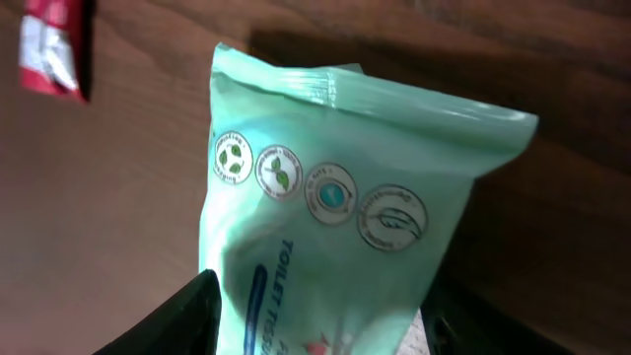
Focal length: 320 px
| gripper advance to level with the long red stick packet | 7 centimeters |
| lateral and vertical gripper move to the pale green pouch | right: 1 centimeter, up: 4 centimeters |
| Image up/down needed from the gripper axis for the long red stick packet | up |
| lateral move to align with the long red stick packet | left: 11 centimeters |
